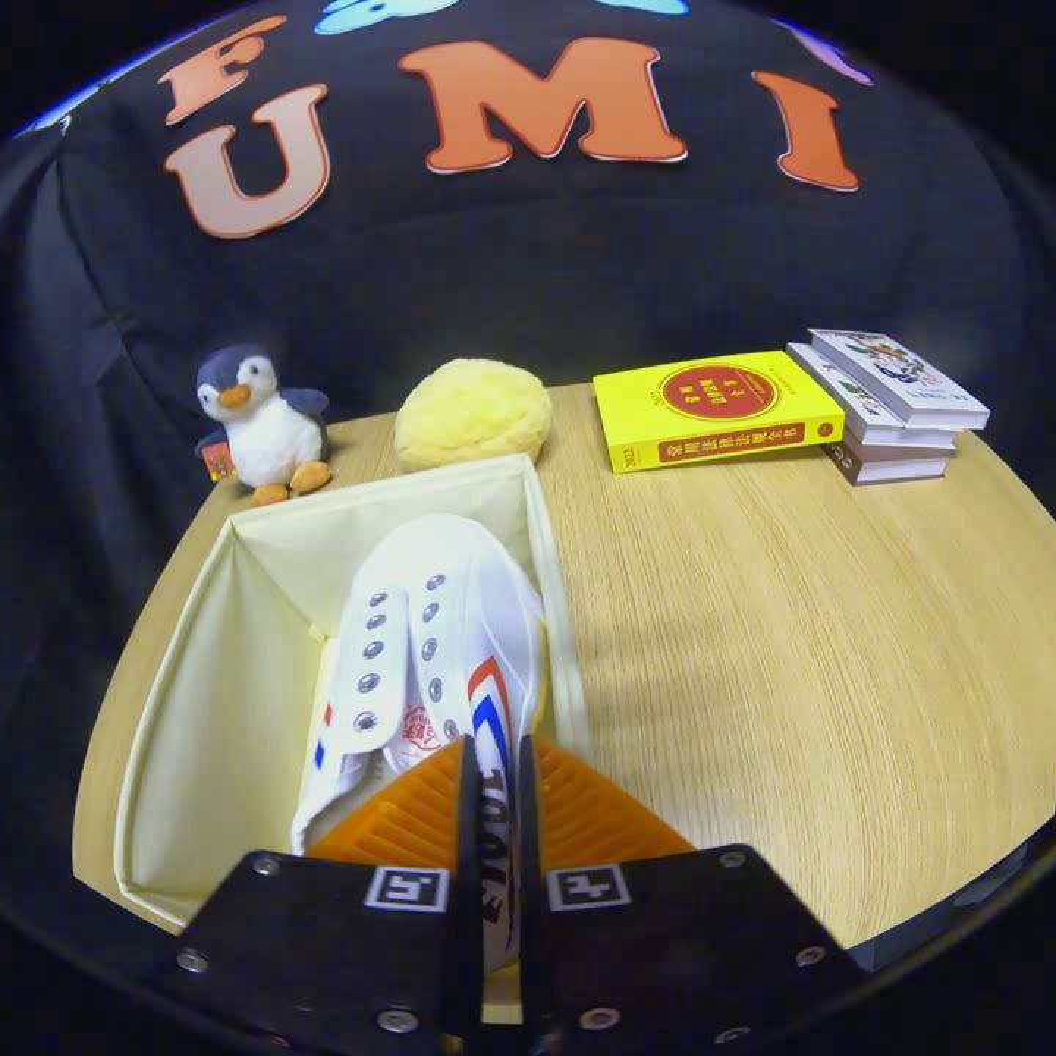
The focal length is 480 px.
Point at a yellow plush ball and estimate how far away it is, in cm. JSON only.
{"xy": [477, 408], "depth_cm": 43.8}
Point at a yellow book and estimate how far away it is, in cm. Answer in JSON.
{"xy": [725, 405], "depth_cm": 45.0}
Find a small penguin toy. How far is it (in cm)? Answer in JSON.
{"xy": [269, 415], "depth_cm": 52.0}
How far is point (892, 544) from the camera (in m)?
0.34
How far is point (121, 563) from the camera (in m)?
0.81
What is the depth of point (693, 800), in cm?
23.6
